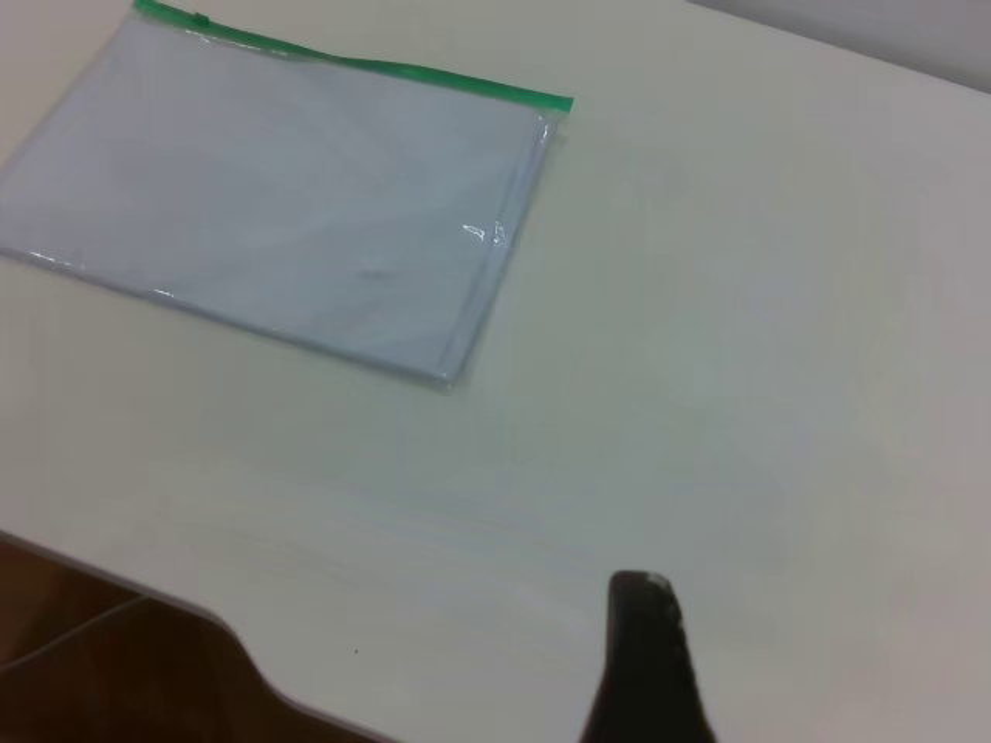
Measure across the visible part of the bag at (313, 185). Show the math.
Physical size ≈ 31.0 cm
Opposite edges: (55, 108), (513, 245)
Size in pixels = √((513 - 55)² + (245 - 108)²) = 478 px
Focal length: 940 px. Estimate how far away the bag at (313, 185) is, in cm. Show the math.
Depth = focal length × physical size / size in pixels = 940 × 31.0 / 478 = 61.0 cm
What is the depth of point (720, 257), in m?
0.592
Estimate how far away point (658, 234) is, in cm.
59.9
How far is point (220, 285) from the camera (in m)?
0.554
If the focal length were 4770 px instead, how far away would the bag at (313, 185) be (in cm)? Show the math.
Depth = focal length × physical size / size in pixels = 4770 × 31.0 / 478 = 309.4 cm
